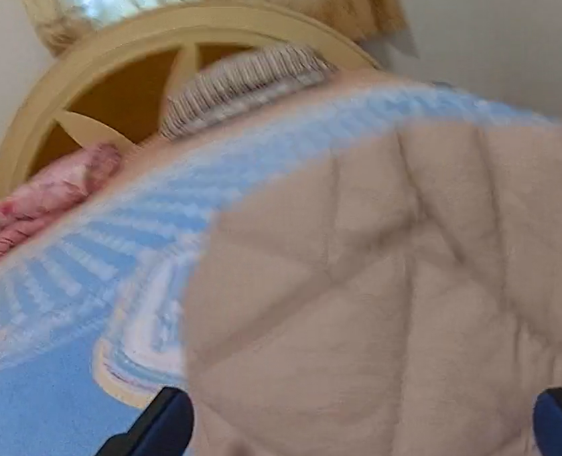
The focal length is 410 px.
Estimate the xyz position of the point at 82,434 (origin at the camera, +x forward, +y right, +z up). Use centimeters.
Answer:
(34.7, -21.4, -19.9)

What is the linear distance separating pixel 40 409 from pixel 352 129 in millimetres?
721

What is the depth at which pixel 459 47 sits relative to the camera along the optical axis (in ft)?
5.447

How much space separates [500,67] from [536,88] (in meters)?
0.232

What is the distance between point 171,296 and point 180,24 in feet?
4.368

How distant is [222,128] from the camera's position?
127.7 centimetres

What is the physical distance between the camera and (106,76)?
1496mm

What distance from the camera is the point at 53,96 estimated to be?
4.869 ft

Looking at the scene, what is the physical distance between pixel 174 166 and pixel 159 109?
0.623 metres

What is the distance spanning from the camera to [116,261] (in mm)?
685

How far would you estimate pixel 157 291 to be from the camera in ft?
1.757

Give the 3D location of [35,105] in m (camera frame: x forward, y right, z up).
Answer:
(1.484, -1.075, 0.543)

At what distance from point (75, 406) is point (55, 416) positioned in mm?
34

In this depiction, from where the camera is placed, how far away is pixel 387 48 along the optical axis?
65.01 inches

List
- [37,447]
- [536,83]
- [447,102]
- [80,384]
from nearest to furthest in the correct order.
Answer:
[37,447] < [80,384] < [447,102] < [536,83]

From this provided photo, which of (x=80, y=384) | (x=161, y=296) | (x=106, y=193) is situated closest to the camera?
(x=80, y=384)

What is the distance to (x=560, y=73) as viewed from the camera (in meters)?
1.232

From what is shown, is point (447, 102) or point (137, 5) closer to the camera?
point (447, 102)

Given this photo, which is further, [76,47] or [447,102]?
[76,47]

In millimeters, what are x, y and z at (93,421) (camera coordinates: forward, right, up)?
(359, -203, -189)

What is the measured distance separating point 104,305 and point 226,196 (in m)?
0.296

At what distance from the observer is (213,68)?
1.448m

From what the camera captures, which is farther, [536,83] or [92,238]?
[536,83]
